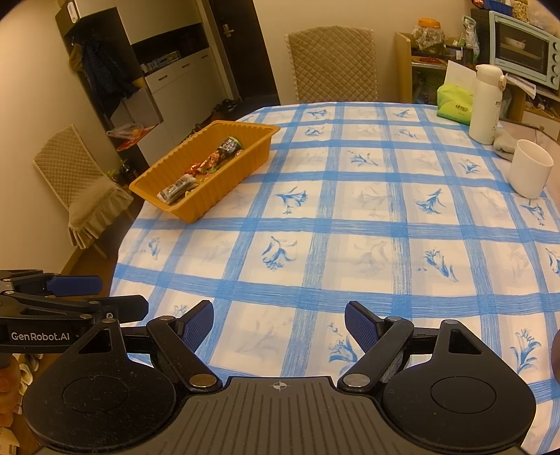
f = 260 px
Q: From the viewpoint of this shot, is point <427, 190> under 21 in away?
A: yes
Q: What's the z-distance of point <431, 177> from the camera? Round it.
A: 38 cm
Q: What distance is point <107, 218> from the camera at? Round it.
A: 150 cm
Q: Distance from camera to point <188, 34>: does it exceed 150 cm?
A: yes
